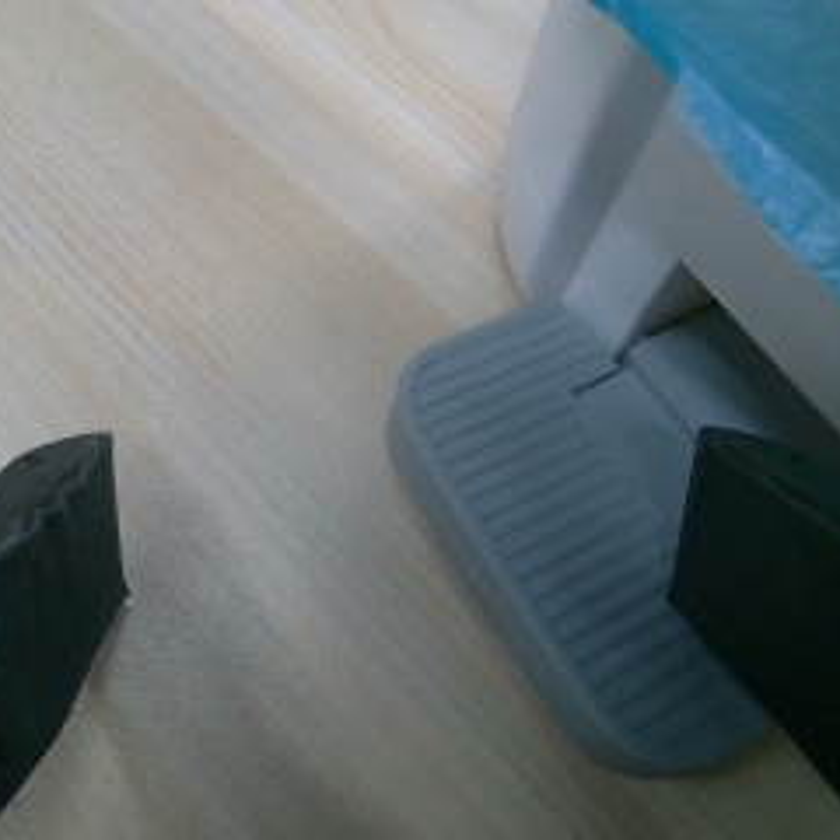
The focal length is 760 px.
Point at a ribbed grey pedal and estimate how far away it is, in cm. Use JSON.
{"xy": [537, 442], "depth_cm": 11.6}
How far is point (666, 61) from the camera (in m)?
0.08
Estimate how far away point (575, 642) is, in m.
0.10
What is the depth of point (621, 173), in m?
0.11
